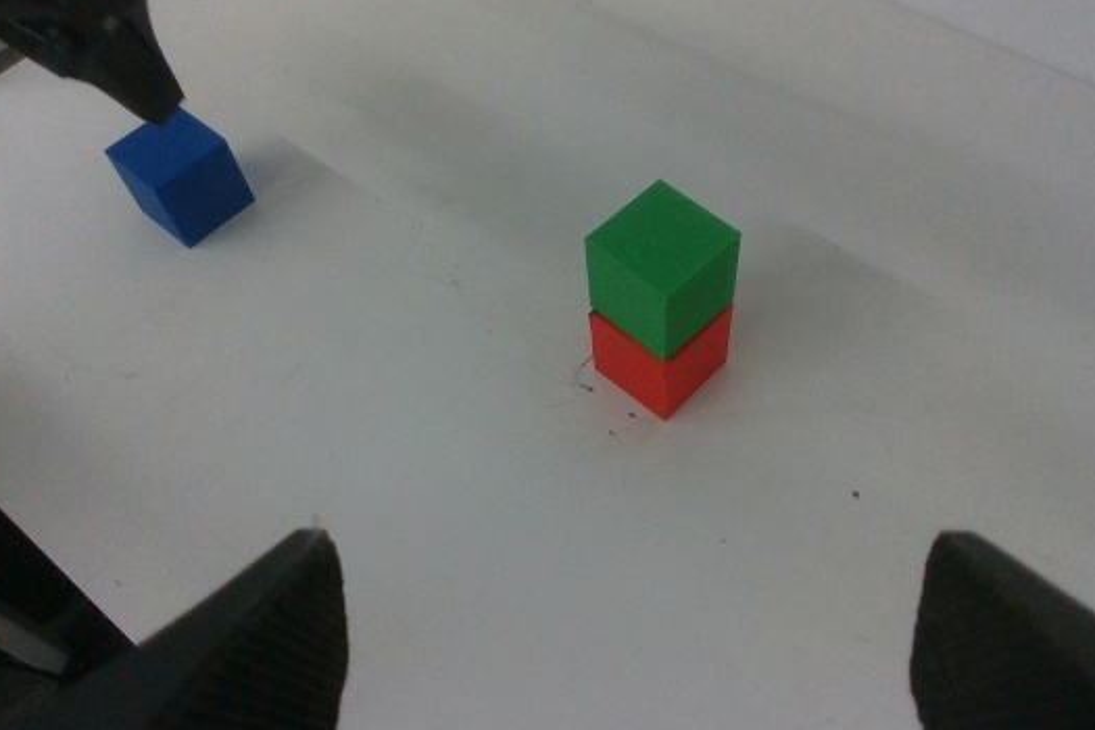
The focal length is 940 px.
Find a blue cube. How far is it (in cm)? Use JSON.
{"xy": [182, 178], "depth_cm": 54.7}
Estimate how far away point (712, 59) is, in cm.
65.6
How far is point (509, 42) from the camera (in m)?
0.672
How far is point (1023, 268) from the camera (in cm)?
53.8
